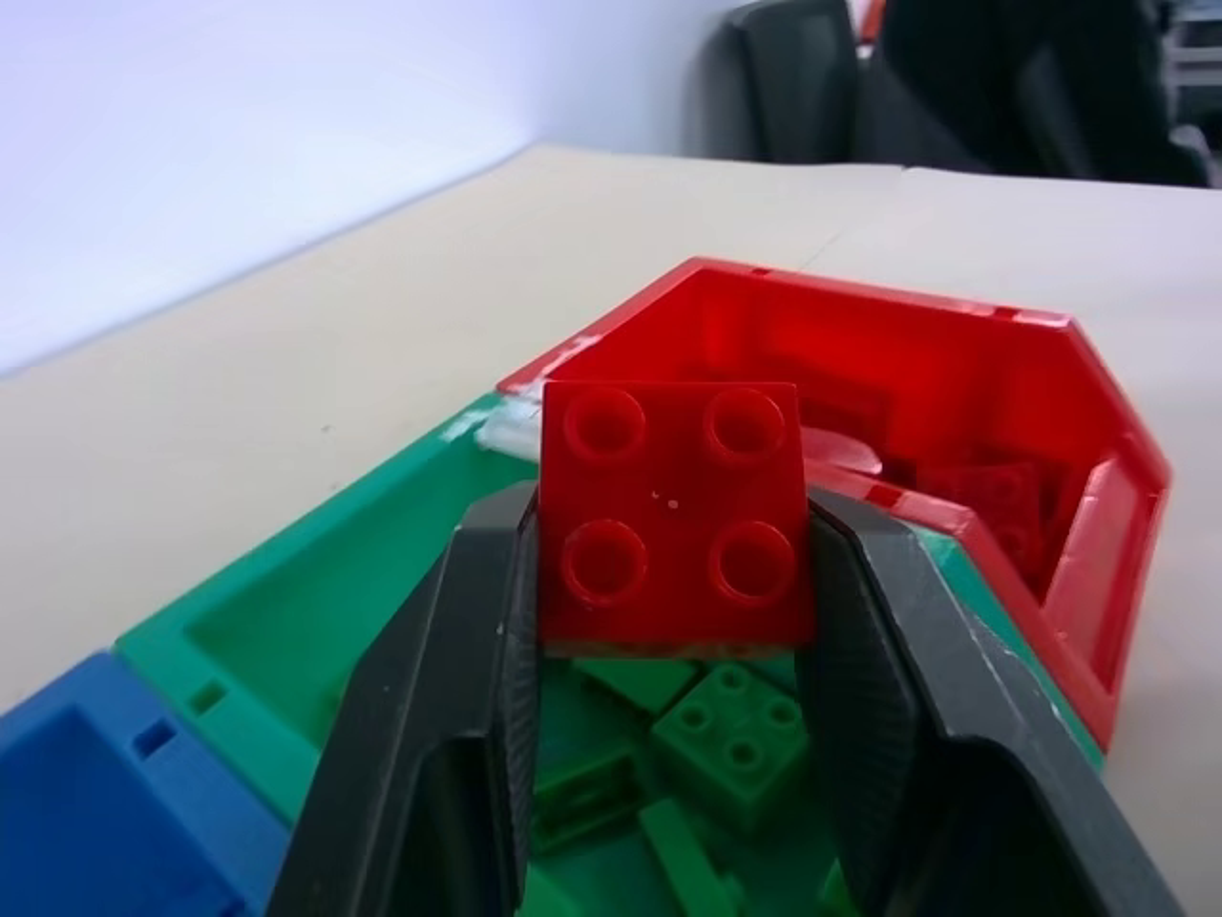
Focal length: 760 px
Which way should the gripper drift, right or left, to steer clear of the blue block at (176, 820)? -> Right
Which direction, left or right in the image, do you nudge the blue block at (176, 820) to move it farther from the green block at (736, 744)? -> Left
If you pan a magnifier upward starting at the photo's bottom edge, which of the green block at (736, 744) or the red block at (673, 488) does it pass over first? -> The green block
